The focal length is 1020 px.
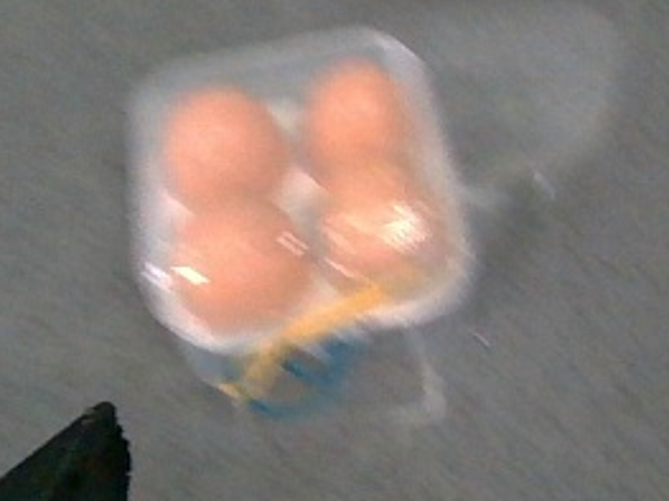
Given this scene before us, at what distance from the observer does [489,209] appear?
1.283 ft

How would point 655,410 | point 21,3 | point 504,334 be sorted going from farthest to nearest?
point 21,3 → point 504,334 → point 655,410

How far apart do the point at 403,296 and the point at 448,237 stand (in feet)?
0.076

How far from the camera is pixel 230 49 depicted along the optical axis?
0.471 metres

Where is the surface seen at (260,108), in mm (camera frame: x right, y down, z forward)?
(-25, -50, 357)

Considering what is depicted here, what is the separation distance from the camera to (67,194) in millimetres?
417

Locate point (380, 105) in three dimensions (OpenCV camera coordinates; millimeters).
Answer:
(16, -49, 344)

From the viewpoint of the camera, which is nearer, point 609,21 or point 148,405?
point 148,405

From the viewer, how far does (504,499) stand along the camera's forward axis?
12.31 inches

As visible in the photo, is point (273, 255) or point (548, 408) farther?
point (548, 408)

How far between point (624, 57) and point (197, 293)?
237mm

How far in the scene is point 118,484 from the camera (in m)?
0.102

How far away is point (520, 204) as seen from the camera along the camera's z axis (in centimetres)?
39.2

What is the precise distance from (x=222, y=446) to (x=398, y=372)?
62 millimetres

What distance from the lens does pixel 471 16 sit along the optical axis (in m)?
0.472

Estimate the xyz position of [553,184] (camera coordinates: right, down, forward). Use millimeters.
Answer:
(87, -26, 399)

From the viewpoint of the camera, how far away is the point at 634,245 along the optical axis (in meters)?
0.375

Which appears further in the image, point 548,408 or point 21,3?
point 21,3

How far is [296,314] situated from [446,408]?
0.066 meters

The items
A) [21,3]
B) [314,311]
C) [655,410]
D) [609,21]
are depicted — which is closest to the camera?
[314,311]

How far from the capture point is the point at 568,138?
16.32 inches

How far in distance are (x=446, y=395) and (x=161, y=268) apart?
0.101m

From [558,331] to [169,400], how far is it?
13.5cm
